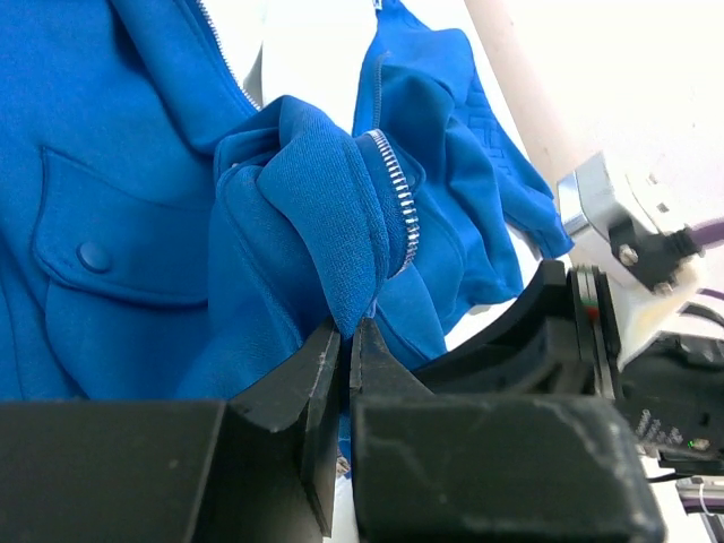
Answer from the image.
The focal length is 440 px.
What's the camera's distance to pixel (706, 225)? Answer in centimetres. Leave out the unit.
14.9
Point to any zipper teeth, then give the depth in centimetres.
(407, 209), 13.9 centimetres
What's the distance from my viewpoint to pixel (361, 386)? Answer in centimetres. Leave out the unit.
8.6
